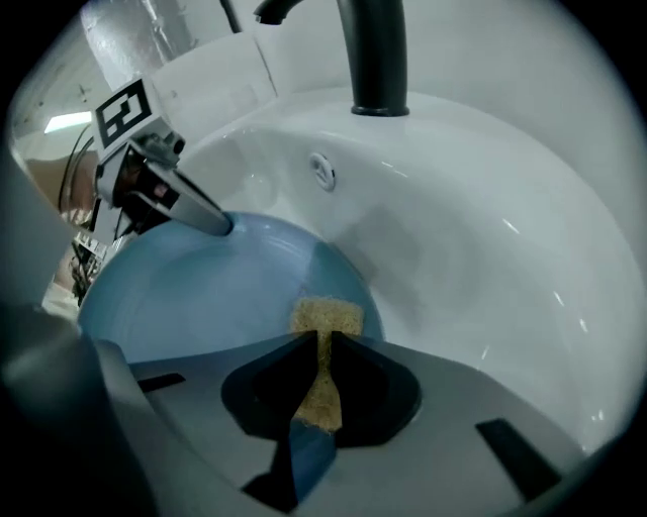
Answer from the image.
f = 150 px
(1) The spot at (348, 194) or the spot at (241, 180): which one is nearer the camera?
Solution: The spot at (348, 194).
(2) The spot at (348, 194) from the spot at (241, 180), distance (millimetres)?
Solution: Approximately 255mm.
(3) Is the spot at (317, 120) more than 200mm from where the picture was taken? Write 1 for yes and 0 for no.
Solution: 0
(4) Which sits closer to the camera, the spot at (357, 240) or the spot at (380, 347), in this frame?
Solution: The spot at (380, 347).
(5) Is the spot at (428, 215) less than 40mm from the camera? Write 1 for yes and 0 for no.
Solution: 0
(6) What's the 3D distance the spot at (357, 240) to the spot at (380, 347) (millimetres)?
Solution: Approximately 73mm.
